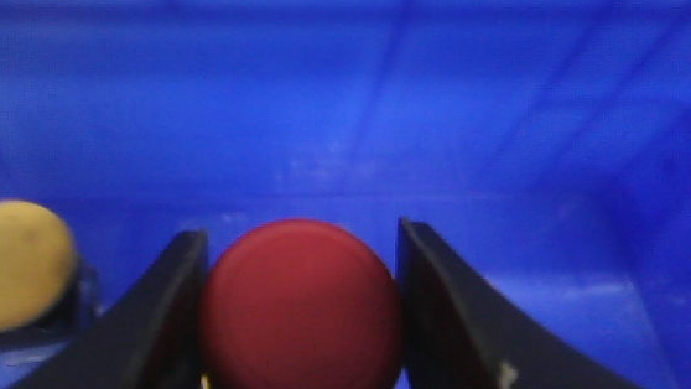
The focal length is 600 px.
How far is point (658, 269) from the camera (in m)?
0.25
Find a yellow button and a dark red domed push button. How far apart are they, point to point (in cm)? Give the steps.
Yellow button: at (4, 263), depth ~ 17.4 cm
Dark red domed push button: at (301, 311), depth ~ 10.1 cm
Offset in the image plane ~ 8.5 cm
Depth offset = 17.4 - 10.1 = 7.3 cm
Distance = sqrt(offset in the image plane**2 + depth offset**2) = sqrt(8.5**2 + 7.3**2) = 11.2 cm
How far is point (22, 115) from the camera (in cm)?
19.9
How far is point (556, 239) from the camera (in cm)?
28.1
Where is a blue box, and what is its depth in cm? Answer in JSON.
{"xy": [147, 65], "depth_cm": 18.3}
